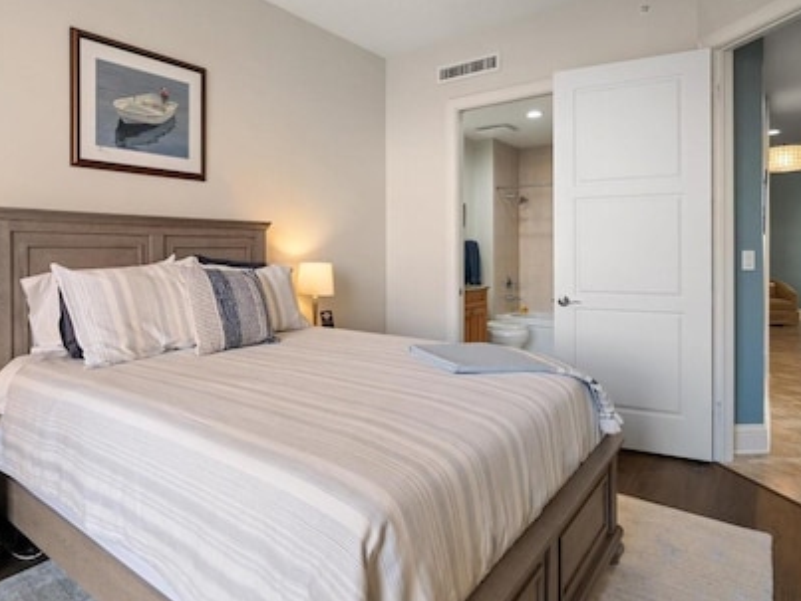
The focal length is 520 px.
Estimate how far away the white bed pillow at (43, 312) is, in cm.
217.8
